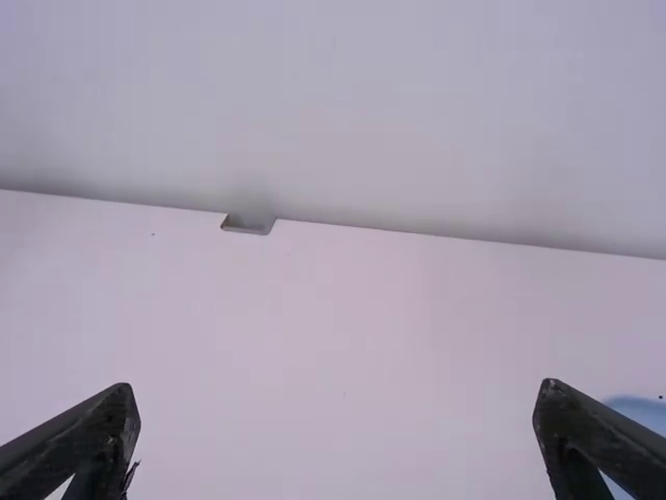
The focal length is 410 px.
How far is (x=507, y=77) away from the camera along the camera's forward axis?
358 mm

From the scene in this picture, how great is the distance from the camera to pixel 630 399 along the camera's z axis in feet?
1.02

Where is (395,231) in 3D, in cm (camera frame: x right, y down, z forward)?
(7.7, -2.9, 50.9)

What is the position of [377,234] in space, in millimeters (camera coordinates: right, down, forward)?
(50, -23, 477)

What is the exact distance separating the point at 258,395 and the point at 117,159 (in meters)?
0.38

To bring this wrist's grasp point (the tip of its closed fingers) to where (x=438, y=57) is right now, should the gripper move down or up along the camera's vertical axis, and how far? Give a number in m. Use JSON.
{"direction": "up", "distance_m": 0.209}

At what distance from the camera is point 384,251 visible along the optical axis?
17.96 inches

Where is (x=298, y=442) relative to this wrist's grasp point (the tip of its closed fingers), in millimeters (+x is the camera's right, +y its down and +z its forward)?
(-28, 109, 218)

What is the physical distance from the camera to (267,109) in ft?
1.43

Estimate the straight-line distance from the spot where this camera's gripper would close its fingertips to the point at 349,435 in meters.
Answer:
0.24

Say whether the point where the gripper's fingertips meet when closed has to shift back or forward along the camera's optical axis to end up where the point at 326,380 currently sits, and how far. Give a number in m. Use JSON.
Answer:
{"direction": "forward", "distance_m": 0.253}

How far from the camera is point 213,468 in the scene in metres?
0.30

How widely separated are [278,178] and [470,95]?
235 mm

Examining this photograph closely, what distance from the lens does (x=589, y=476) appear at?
3.15 inches

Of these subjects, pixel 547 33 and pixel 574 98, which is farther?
pixel 574 98

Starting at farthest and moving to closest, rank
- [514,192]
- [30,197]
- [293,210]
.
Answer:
[30,197]
[293,210]
[514,192]

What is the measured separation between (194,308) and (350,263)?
0.17 metres

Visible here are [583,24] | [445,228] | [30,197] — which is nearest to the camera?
[583,24]

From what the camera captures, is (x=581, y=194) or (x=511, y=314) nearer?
(x=511, y=314)

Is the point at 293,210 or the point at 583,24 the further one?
the point at 293,210

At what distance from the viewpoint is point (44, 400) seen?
350 millimetres

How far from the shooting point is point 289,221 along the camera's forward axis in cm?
50.4

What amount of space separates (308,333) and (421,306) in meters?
0.11

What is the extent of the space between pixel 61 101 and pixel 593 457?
605 mm

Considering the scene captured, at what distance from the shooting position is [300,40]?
37.6cm

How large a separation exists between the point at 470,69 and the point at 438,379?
0.893ft

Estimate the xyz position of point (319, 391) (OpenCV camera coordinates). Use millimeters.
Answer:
(-12, 114, 341)
